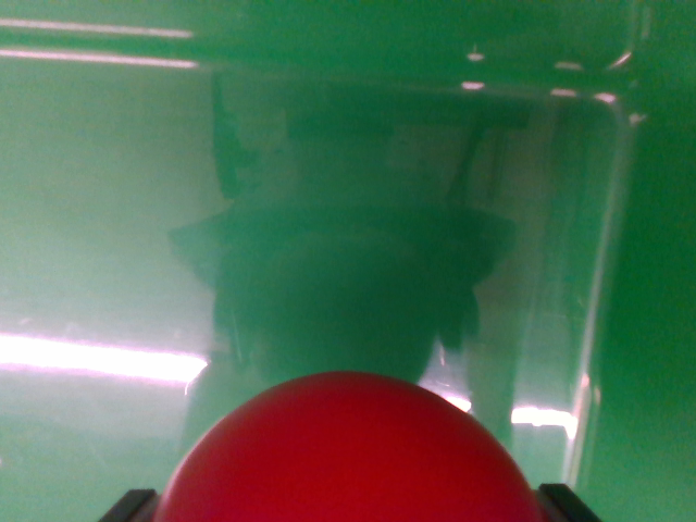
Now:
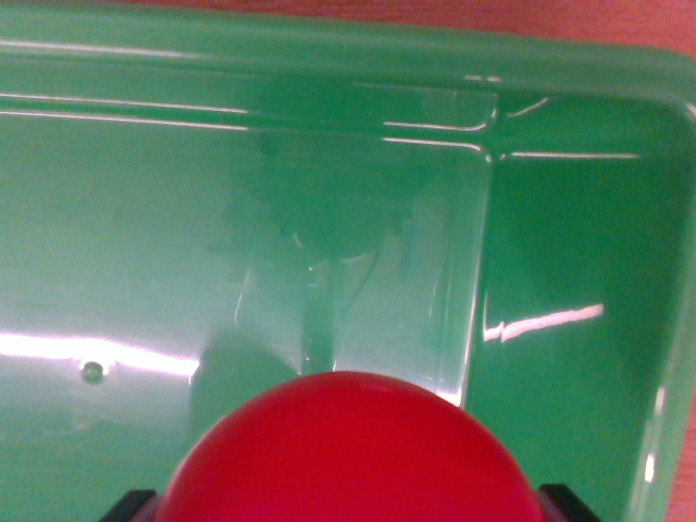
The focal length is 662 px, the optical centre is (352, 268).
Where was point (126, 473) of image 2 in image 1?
out of view
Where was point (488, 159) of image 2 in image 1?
[633, 118]
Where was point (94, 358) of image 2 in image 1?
out of view
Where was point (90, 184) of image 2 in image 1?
out of view
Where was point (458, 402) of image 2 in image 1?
hidden
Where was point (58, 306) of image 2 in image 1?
out of view
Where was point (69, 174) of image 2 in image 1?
out of view
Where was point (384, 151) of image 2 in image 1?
[456, 104]
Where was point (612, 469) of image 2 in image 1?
out of view
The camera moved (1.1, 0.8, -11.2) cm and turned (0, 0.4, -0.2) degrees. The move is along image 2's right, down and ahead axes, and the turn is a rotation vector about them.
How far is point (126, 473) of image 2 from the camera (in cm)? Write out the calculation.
In image 1: out of view, so can't triangulate
Depth ≈ 32.0 cm
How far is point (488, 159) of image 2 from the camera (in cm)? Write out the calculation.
In image 1: (633, 118)
Lens distortion: small
Corrected for the turn = (633, 118) rotated by (0, -0.4, 0.2) degrees = (628, 119)
Disparity in x = 628 − 488 = 140 px
Pixels from centre = 628 − 352 = 276 px
Depth = (focal length × move right − pixels from centre × move ahead) ÷ disparity = (662 × 1.1 − 276 × (-11.2)) ÷ 140 = (728.2 − (-3091.2)) ÷ 140 = 3819.4 ÷ 140 = 27.3 cm
